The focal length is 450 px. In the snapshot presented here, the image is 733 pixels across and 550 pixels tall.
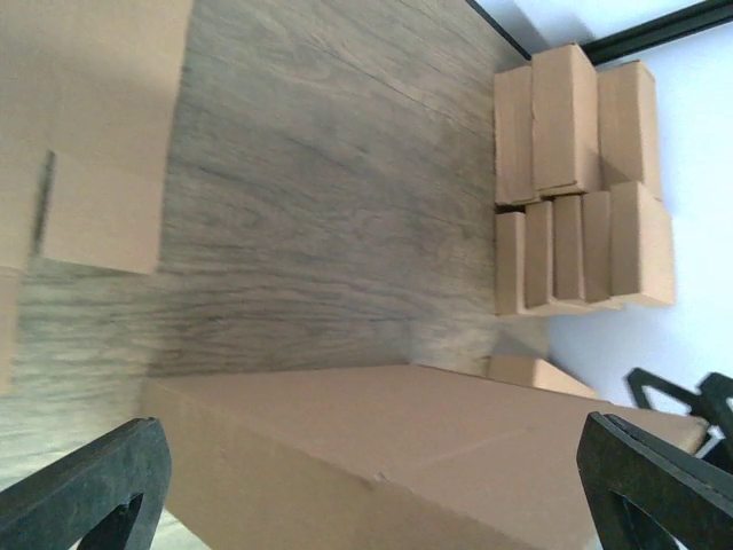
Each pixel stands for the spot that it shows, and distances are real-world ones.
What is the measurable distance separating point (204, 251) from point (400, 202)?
21.7cm

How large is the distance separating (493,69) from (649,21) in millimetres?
285

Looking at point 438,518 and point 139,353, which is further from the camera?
point 139,353

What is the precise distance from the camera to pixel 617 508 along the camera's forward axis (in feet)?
0.268

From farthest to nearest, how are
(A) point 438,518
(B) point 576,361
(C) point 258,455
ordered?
1. (B) point 576,361
2. (C) point 258,455
3. (A) point 438,518

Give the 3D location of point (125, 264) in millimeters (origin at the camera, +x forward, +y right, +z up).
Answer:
(248, -137, 8)

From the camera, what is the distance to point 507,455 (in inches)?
6.98

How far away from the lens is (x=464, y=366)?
529mm

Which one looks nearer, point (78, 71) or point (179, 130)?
point (78, 71)

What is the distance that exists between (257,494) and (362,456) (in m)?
0.051

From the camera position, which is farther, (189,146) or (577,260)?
(577,260)

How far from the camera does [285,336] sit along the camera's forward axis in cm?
34.1

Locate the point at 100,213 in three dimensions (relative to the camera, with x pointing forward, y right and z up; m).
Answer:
(0.243, -0.148, 0.036)

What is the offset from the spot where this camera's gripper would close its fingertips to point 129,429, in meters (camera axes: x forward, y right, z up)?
(-0.012, -0.046, 0.007)

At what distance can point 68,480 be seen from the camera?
0.065 m

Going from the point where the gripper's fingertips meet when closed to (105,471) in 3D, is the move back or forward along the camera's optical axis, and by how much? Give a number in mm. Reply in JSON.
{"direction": "back", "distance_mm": 22}

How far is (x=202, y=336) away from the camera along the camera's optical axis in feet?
0.957

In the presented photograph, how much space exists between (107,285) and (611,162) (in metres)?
0.615

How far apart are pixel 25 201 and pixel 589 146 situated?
597 mm

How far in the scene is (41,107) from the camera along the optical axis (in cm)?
22.9

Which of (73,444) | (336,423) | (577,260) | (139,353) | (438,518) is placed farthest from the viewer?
(577,260)

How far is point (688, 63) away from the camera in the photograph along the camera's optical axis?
0.668 m

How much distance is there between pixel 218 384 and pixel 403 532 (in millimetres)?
172

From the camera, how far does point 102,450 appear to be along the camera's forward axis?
7.5cm

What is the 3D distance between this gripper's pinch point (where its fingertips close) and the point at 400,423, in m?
0.126

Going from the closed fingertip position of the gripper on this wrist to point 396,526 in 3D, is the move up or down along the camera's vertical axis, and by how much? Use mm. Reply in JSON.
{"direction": "down", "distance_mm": 39}

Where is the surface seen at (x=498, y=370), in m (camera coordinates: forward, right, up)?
(0.563, 0.160, -0.115)
